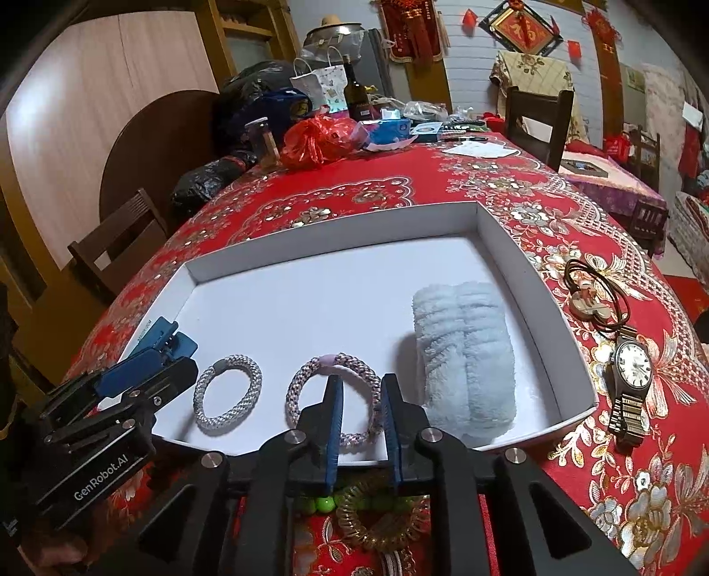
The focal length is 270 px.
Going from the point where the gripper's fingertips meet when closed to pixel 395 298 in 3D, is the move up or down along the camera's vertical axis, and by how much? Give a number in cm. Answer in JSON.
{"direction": "up", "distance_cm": 5.0}

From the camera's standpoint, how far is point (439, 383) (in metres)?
0.114

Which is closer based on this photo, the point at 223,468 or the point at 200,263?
the point at 223,468

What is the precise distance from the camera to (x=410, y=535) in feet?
0.295

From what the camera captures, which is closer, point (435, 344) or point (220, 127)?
point (435, 344)

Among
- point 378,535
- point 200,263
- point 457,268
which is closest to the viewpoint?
point 378,535

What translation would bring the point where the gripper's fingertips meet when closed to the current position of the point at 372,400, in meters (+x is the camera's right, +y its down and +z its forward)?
(0.008, 0.010, 0.018)

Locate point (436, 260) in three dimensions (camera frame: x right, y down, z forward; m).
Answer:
(0.068, -0.048, 0.225)

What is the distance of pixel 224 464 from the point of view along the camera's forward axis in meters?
0.064

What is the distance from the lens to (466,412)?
0.334ft

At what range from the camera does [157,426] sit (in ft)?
0.533

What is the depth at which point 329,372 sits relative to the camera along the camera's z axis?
16.8 centimetres

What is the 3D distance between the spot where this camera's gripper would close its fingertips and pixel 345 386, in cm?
3.1

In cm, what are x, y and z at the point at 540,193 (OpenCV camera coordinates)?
(25.7, -17.0, 29.1)

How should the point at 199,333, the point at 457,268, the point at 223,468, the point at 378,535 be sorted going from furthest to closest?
the point at 199,333, the point at 457,268, the point at 378,535, the point at 223,468

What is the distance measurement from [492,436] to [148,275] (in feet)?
1.860

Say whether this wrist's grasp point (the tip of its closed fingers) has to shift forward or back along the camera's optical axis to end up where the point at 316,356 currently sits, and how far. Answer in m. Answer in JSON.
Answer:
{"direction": "forward", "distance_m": 0.051}

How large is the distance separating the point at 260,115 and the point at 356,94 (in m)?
0.320

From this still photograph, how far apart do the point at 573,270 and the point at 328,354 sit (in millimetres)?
214

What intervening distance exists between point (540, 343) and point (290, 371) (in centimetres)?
16.2

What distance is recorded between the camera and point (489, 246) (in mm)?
216

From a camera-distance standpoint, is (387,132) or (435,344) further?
(387,132)

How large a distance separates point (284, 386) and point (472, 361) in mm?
116

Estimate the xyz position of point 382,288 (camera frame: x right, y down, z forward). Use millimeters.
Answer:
(21, -22, 214)

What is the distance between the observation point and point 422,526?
93 mm

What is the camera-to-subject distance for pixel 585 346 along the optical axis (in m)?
0.134

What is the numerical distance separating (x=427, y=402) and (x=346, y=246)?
188mm
